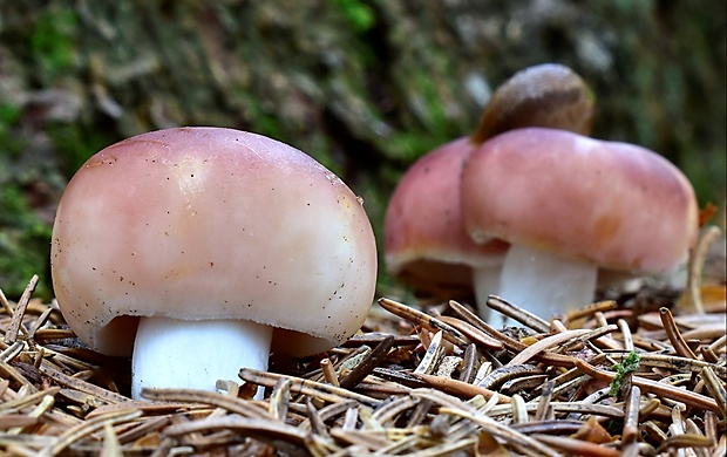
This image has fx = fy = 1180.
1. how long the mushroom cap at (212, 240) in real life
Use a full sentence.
The physical length of the mushroom cap at (212, 240) comes to roughly 5.1 cm.
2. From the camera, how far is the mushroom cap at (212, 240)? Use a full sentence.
The z-distance from the camera to the mushroom cap at (212, 240) is 18.3 cm.
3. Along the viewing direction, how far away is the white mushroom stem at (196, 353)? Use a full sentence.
Seen from the camera, the white mushroom stem at (196, 353) lies at a depth of 19.0 cm.
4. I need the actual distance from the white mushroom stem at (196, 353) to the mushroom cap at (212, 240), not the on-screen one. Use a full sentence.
The distance from the white mushroom stem at (196, 353) to the mushroom cap at (212, 240) is 2.0 cm.
